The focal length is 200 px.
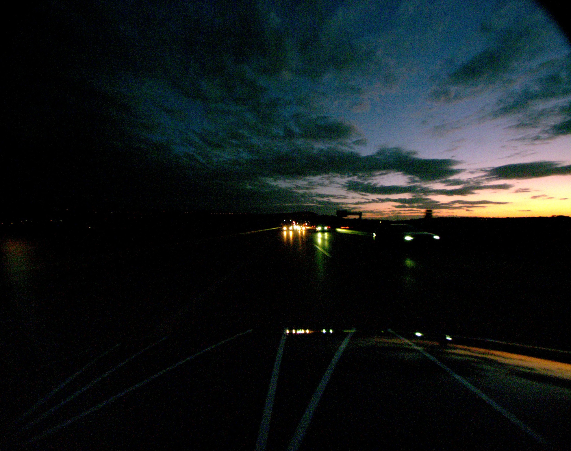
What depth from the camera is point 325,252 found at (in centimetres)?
1176

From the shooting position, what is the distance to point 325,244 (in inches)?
633

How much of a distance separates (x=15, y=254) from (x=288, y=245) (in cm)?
2643

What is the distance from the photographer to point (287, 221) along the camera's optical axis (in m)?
65.5

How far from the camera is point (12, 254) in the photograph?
19.3m

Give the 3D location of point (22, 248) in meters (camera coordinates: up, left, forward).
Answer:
(-2.13, 27.19, 20.64)

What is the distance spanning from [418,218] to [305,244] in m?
39.9

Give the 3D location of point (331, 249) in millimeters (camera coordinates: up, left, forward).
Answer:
(-1408, -2906, 12979)

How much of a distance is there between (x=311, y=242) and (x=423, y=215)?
125 feet

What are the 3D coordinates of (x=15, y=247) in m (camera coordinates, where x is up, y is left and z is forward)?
(-2.11, 28.33, 20.98)

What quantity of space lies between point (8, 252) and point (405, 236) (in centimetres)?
3528

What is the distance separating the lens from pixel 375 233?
14.8 m

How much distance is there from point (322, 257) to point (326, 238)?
531 inches

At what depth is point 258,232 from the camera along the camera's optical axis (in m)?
40.3

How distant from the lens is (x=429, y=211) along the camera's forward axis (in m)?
43.9

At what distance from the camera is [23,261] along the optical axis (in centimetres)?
1620

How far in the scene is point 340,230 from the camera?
38842 millimetres
